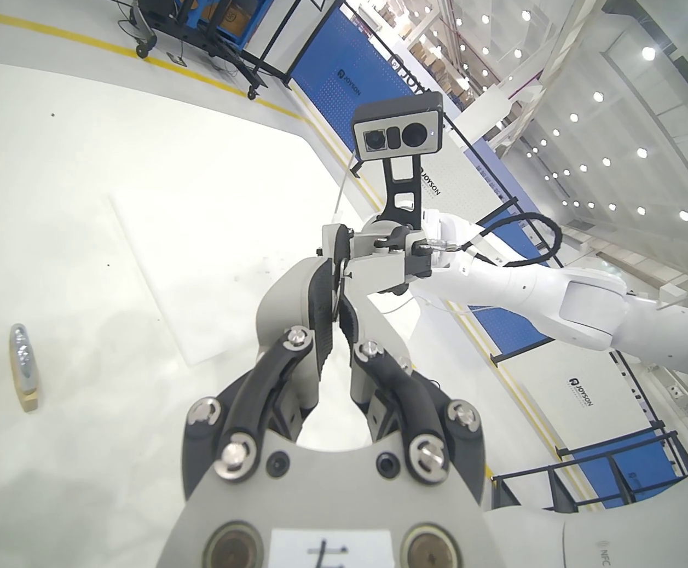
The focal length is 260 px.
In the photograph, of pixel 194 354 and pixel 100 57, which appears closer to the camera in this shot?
pixel 194 354

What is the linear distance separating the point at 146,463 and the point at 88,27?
2436mm

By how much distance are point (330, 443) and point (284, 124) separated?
2.972 metres

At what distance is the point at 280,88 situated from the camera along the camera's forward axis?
10.107ft

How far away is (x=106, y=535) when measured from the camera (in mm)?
143

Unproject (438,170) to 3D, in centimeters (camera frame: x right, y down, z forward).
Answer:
(105.2, -126.5, 291.6)

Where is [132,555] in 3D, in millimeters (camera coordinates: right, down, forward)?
(-138, 178, 147)

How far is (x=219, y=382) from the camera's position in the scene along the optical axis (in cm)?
24.6

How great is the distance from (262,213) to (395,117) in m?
0.280

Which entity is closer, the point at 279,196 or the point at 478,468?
the point at 478,468

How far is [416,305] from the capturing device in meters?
0.729

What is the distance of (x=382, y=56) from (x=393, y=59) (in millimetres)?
131

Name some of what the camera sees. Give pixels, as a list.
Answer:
- key (339,287)

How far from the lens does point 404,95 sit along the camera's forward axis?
2.775 metres

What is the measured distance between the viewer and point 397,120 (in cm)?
19.8

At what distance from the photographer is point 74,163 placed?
234mm

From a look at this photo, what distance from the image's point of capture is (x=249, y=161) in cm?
46.3

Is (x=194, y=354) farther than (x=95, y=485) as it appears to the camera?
Yes
